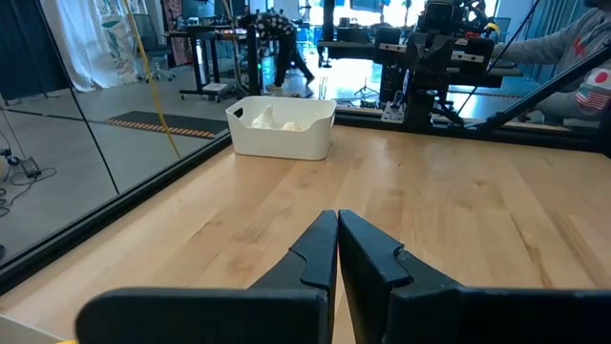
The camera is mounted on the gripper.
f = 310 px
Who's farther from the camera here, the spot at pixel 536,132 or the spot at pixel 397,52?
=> the spot at pixel 536,132
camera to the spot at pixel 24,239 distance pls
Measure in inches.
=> roughly 64.5 in
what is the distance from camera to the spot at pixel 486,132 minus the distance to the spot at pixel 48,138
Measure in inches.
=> roughly -88.5 in
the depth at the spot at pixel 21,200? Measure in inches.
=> roughly 78.0 in
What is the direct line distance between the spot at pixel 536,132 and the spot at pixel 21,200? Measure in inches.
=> roughly 106.5 in
